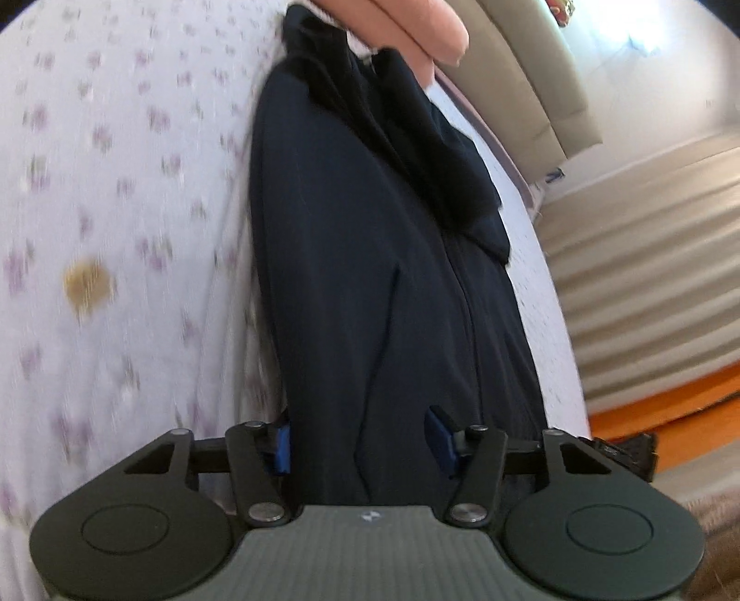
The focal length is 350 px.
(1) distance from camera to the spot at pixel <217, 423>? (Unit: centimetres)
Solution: 13 cm
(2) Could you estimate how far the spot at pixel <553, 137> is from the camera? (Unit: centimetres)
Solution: 133 cm
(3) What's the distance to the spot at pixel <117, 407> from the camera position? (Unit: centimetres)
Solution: 9 cm
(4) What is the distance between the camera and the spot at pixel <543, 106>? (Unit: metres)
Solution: 1.19 m
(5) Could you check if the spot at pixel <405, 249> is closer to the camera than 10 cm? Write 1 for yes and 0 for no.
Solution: 0
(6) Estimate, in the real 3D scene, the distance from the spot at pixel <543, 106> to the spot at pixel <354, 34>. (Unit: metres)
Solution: 1.16 m
